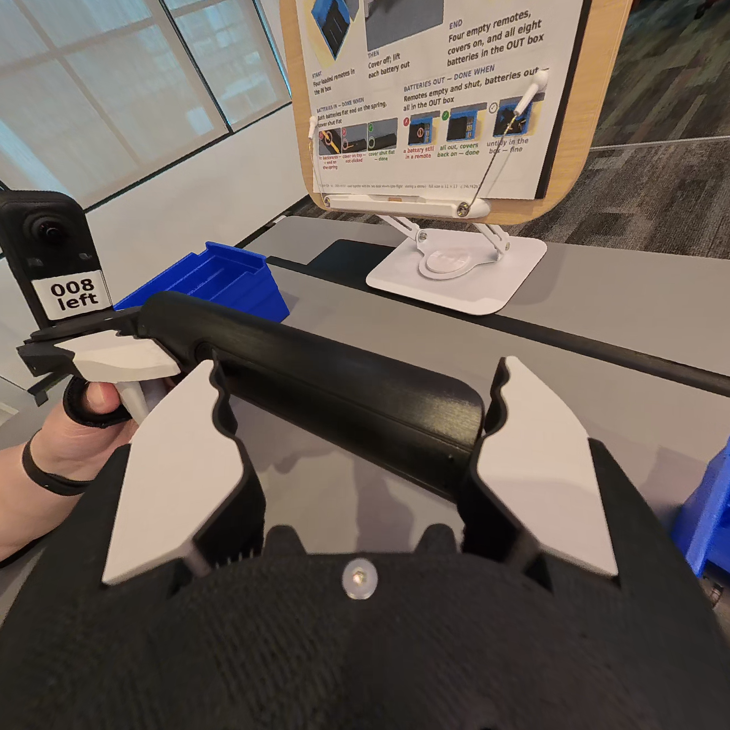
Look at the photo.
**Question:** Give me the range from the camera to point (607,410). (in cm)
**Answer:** 25.9 cm

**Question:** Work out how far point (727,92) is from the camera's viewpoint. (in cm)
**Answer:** 200.4 cm

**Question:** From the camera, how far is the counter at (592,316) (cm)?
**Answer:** 32.4 cm

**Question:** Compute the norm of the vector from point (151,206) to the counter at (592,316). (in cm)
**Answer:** 298.7 cm

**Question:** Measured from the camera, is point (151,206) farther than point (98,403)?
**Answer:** yes

